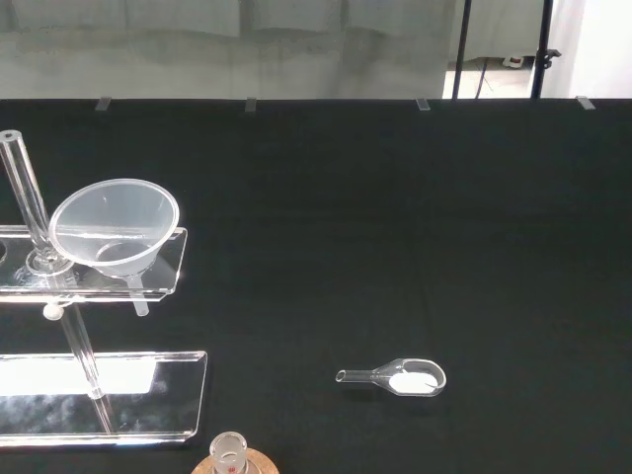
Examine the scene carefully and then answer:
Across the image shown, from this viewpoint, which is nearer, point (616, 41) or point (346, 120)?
point (346, 120)

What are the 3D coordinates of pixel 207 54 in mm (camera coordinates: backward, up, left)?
(-1235, 374, 226)

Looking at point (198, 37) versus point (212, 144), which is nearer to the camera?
point (212, 144)

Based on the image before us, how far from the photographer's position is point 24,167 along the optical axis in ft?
1.376

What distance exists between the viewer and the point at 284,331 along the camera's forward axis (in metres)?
0.645

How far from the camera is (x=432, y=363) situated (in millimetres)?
596

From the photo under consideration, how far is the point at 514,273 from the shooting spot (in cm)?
72.5

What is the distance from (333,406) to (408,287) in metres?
0.186

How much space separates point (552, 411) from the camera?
0.579 m

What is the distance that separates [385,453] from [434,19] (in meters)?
0.921

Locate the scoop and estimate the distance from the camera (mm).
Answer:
(405, 376), 589 mm

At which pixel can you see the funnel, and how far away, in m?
(116, 228), 0.469 m

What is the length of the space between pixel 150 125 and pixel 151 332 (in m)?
0.443

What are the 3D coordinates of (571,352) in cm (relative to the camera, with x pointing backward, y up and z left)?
(-63.5, -11.9, -26.3)

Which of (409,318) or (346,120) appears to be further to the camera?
(346,120)

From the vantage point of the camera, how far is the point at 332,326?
65.3 centimetres

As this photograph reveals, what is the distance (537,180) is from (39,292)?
0.692m

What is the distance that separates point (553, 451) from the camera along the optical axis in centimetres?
54.7

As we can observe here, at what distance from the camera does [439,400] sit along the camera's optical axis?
0.584 m
